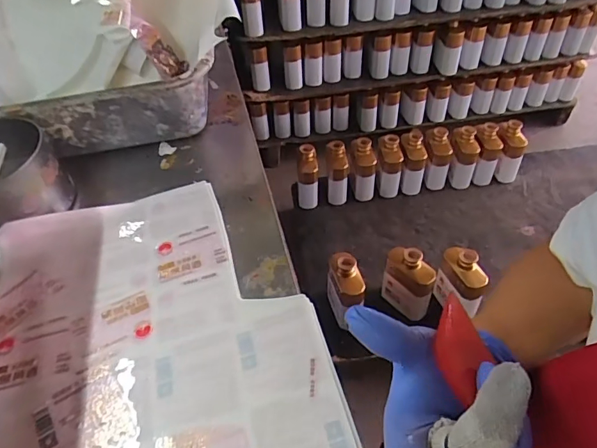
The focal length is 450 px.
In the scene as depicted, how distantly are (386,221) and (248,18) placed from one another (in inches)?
25.81

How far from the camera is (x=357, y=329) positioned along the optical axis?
0.232m

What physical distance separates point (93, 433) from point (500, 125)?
116.1 centimetres

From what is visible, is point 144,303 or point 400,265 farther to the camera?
point 400,265

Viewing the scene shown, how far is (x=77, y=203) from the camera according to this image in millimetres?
580

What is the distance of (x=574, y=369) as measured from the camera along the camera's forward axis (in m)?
0.277

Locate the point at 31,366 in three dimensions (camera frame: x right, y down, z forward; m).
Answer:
(-0.242, 0.129, 0.424)

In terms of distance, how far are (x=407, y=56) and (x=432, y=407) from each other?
4.302 ft

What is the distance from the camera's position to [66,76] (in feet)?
2.041

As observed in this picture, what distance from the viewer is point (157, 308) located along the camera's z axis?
451 mm

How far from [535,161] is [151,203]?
3.879 feet

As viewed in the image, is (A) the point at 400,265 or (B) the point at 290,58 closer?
(A) the point at 400,265

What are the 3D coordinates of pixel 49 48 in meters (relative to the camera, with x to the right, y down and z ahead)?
(-0.336, -0.237, 0.630)

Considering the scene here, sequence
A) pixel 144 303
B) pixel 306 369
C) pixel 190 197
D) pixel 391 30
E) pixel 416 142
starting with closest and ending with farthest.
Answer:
pixel 306 369 → pixel 144 303 → pixel 190 197 → pixel 416 142 → pixel 391 30

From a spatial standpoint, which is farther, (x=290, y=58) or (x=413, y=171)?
(x=290, y=58)

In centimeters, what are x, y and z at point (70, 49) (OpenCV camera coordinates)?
(-30.3, -23.2, 61.9)

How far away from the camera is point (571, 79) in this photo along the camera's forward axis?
154.1 centimetres

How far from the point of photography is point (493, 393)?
0.658ft

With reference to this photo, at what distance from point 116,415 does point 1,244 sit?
255mm

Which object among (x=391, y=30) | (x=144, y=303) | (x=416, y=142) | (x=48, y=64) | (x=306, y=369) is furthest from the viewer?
(x=391, y=30)

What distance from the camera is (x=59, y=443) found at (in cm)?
37.5

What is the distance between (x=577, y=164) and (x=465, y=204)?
38.8 centimetres

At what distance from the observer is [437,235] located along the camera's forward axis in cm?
114.4
